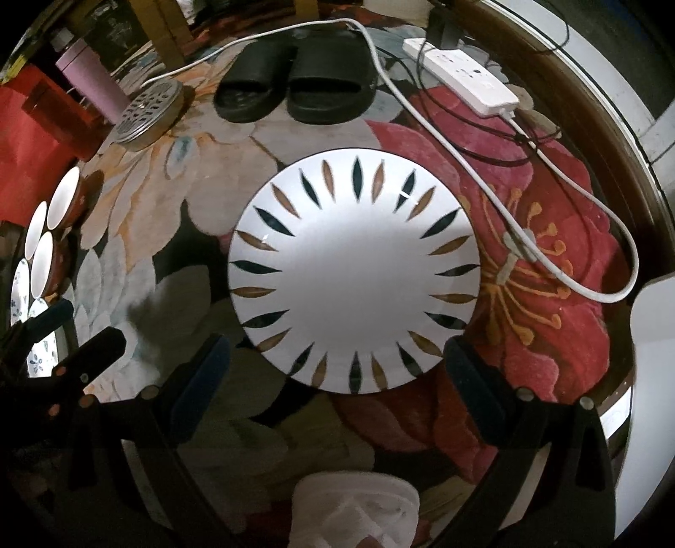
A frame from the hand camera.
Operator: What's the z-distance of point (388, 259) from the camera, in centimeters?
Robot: 21.5 cm
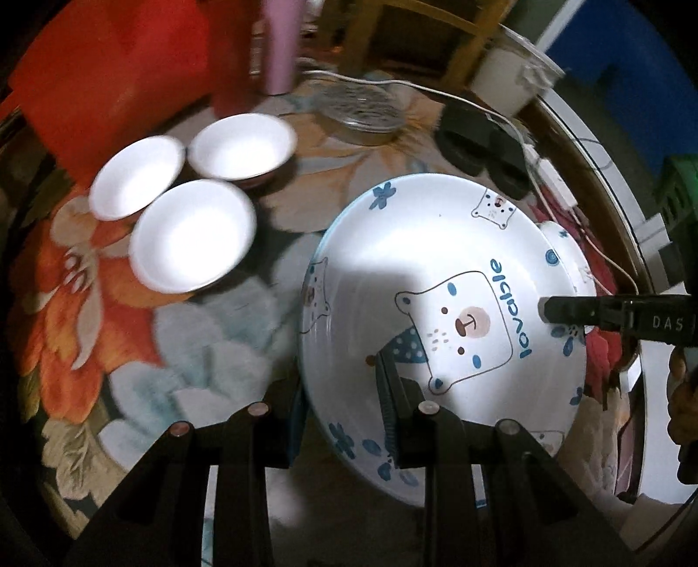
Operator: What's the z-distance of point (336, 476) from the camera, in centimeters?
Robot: 19.7 cm
